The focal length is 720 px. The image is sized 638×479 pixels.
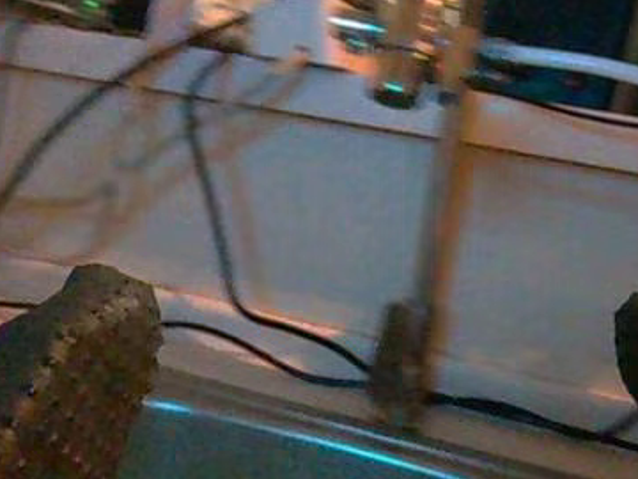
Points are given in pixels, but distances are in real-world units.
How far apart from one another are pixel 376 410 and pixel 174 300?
7.68 inches

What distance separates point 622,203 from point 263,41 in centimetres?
27.0

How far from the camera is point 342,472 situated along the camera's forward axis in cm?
46.2

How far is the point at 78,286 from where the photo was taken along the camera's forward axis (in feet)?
0.284

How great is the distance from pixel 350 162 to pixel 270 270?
4.24 inches

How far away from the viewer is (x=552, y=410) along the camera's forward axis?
511 mm

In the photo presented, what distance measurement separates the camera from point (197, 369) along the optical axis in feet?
1.773

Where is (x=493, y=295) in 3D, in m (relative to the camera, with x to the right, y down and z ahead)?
(0.127, 0.041, 0.512)

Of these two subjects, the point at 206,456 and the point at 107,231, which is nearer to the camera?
the point at 206,456

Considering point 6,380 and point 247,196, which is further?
point 247,196

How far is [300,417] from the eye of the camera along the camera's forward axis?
0.491m

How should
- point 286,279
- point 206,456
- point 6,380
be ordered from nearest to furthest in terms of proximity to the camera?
point 6,380
point 206,456
point 286,279

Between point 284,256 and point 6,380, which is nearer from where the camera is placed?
point 6,380

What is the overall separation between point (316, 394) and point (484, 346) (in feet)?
0.427

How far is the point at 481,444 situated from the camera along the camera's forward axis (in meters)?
0.484

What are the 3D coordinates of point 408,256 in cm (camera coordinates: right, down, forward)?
(6.6, 1.2, 51.7)

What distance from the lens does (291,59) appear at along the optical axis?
0.481 metres

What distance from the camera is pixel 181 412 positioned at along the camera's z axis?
1.604 ft

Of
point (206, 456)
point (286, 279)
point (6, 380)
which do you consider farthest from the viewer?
point (286, 279)

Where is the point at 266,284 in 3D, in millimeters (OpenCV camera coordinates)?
(-40, 35, 559)

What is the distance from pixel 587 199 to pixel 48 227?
1.430 feet

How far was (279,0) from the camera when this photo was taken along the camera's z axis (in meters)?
0.493

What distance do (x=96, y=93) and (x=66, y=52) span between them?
44 mm
